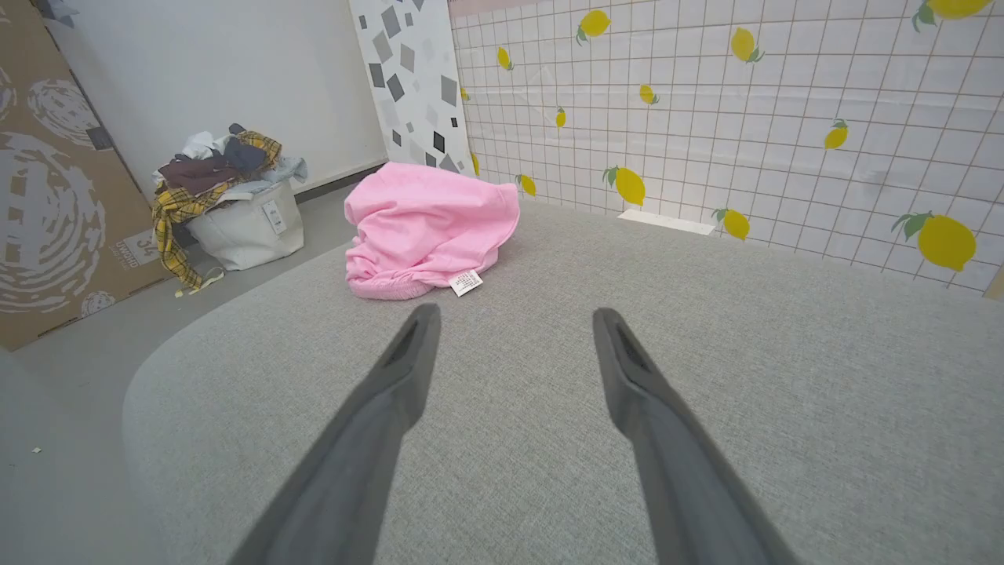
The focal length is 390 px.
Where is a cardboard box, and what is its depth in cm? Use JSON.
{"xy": [78, 246], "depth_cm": 117.7}
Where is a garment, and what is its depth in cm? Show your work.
Pixel: (434, 216)
Endpoints: (358, 231), (513, 231)
Apparent size = 513 − 358 = 155 px
Actual size ≈ 14.7 cm
Depth = focal length × actual size / apparent size = 390 × 14.7 / 155 = 37.0 cm
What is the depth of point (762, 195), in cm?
77.6
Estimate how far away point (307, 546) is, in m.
0.051
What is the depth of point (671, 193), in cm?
90.5
